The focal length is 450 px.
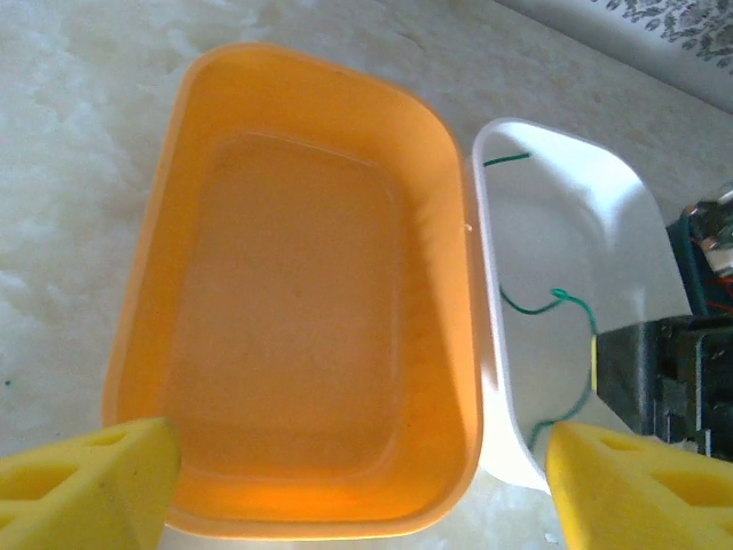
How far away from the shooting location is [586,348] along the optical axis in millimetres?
338

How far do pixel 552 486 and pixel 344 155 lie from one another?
26.5 cm

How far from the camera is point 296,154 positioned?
30.5 cm

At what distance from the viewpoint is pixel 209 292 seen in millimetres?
250

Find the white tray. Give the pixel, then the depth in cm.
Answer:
(487,287), 24.5 cm

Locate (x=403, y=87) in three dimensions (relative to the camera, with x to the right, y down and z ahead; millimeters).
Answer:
(38, -160, 377)

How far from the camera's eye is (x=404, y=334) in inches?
11.08

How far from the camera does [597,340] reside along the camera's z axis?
258mm

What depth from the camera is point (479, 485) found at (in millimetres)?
271

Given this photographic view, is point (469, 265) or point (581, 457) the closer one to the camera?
point (581, 457)

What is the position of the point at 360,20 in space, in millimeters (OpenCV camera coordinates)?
(1, -224, 388)

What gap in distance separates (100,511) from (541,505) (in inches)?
11.15

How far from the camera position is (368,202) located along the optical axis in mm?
312

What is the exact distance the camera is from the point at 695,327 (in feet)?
0.670

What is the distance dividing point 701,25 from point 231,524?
2.202ft

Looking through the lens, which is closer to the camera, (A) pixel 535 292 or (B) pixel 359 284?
(B) pixel 359 284

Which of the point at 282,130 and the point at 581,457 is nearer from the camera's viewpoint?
the point at 581,457

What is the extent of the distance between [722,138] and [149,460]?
72.0 centimetres

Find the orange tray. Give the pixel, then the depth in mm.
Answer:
[149,264], 184 mm
